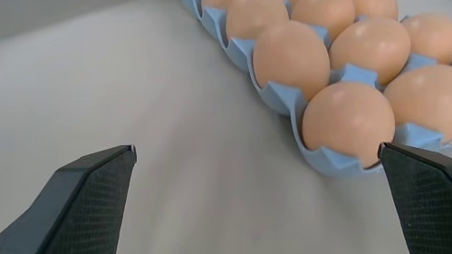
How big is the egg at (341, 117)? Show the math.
Real span ≈ 4.0 cm
Edge pixels: (307, 106), (393, 135)
Span in the image = √((393 − 307)² + (135 − 106)²) = 91 px
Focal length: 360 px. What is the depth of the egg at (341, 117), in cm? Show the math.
Distance = focal length × real span / span in the image = 360 × 4.0 / 91 = 15.8 cm
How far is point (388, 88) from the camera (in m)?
0.19
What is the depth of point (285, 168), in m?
0.19
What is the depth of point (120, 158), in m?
0.09
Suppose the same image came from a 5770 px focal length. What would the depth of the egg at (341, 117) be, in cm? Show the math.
Distance = focal length × real span / span in the image = 5770 × 4.0 / 91 = 253.6 cm
